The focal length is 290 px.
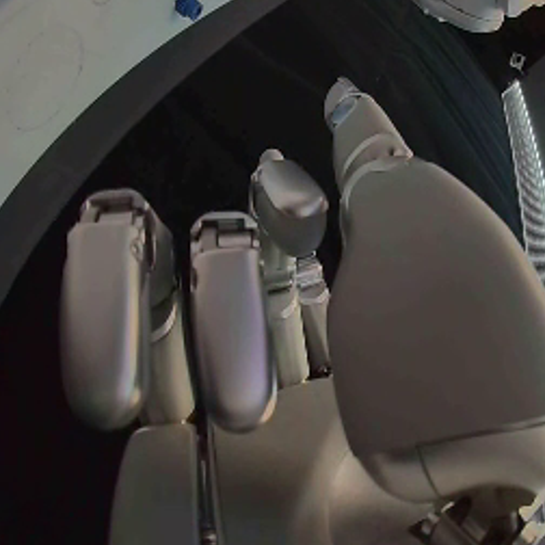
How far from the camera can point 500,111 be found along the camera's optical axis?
183.1cm

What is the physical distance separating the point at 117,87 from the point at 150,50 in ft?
0.149

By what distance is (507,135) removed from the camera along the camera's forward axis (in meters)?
1.752

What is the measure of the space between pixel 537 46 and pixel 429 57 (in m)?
1.625

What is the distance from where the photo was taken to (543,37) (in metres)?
1.483

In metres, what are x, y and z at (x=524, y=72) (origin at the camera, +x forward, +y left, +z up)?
(1.715, -2.286, 1.453)

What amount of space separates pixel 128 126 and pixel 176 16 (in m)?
0.127

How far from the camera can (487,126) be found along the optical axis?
1.551 metres

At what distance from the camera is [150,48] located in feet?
0.804

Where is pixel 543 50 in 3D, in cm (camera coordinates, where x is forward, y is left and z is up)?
(153.8, -245.7, 161.2)

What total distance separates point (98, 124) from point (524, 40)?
3162 millimetres

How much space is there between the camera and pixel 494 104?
1.782 meters

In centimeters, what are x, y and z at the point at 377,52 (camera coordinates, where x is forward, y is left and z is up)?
(105.2, -42.8, 76.4)

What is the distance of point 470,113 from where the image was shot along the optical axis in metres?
1.440

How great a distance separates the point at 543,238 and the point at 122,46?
6.445 feet

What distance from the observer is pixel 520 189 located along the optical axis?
1.472m

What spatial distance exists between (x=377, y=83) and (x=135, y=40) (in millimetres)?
1038

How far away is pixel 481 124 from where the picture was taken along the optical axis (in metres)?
1.481
